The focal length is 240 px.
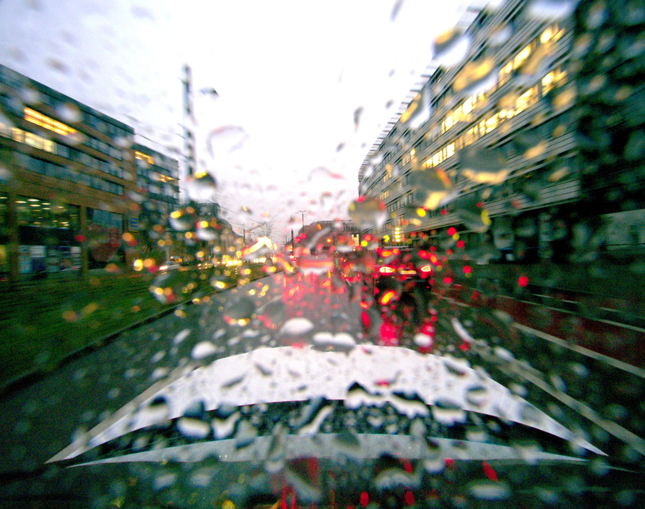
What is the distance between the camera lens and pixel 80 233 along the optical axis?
1428 inches

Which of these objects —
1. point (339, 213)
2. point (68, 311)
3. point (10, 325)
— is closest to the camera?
point (10, 325)

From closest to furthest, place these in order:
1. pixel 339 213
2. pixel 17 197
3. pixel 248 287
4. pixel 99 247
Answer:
1. pixel 248 287
2. pixel 17 197
3. pixel 99 247
4. pixel 339 213

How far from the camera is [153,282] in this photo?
1919 cm

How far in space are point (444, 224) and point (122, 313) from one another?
3149 cm

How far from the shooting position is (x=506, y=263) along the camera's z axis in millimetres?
20317

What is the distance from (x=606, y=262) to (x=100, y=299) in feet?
98.7

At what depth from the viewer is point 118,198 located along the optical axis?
43230mm

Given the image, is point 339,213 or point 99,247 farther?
point 339,213

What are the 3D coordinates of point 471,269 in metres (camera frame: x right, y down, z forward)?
(10.91, 1.23, 18.23)

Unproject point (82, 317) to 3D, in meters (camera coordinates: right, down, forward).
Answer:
(-6.64, 1.72, 6.57)

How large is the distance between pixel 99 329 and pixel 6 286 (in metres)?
16.6

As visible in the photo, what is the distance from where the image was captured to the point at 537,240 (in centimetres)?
2307

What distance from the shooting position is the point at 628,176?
14834mm

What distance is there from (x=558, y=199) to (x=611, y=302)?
14310 millimetres

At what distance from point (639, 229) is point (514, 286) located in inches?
1122

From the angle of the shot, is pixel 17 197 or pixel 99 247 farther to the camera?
pixel 99 247

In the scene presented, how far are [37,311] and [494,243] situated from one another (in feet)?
103

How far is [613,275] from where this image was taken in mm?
11190

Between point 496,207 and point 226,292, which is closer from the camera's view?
point 226,292

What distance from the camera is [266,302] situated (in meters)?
7.92

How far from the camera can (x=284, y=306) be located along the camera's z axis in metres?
7.30

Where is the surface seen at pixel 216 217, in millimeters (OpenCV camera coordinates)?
(-6176, -1964, 13541)
